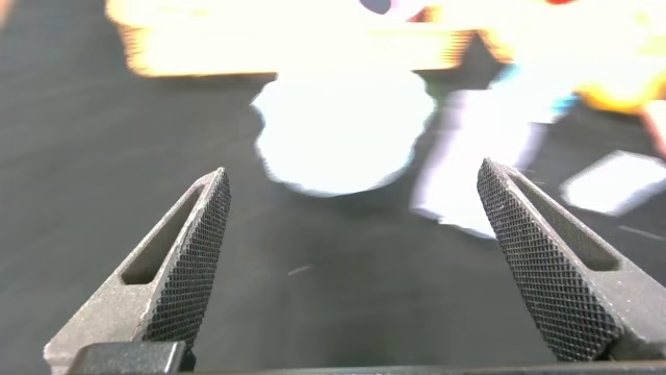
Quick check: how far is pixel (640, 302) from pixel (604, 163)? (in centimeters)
47.0
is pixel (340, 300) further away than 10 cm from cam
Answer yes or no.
yes
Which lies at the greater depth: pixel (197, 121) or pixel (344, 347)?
pixel (197, 121)
